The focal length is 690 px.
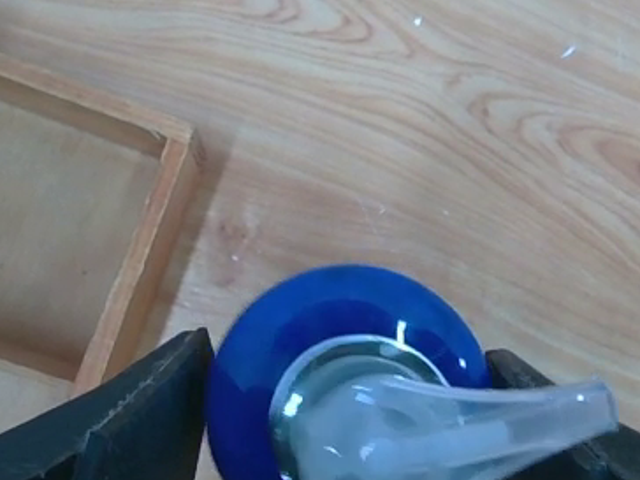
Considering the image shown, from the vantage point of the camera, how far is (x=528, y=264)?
0.271 m

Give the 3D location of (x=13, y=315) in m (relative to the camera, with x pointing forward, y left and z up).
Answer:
(0.249, 0.110, -0.027)

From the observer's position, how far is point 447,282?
10.53 inches

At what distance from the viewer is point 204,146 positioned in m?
0.265

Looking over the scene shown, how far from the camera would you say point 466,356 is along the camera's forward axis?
0.444 feet

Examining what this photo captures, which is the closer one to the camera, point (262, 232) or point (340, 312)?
point (340, 312)

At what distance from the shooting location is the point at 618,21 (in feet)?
0.941

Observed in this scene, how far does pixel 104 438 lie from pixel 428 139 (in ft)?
0.682

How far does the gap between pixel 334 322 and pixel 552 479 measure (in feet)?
0.169

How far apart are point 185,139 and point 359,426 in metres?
0.138

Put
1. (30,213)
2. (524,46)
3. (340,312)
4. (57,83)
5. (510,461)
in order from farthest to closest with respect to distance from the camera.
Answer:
(524,46) > (30,213) > (57,83) > (340,312) > (510,461)

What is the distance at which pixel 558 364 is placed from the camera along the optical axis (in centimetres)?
26.8

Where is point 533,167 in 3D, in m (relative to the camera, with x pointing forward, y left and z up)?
(0.276, -0.087, 0.029)

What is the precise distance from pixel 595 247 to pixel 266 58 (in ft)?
0.497

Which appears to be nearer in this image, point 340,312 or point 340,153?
point 340,312

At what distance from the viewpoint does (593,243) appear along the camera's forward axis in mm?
275

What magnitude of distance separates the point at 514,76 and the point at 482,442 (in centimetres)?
21.8

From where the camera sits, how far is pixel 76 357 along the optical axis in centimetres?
24.9

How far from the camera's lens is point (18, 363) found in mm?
211

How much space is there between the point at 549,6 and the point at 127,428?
0.838 feet

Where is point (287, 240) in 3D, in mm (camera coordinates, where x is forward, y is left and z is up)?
(264, 12, 0)

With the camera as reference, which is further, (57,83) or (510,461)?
(57,83)

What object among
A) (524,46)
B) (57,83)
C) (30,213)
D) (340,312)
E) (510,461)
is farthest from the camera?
(524,46)
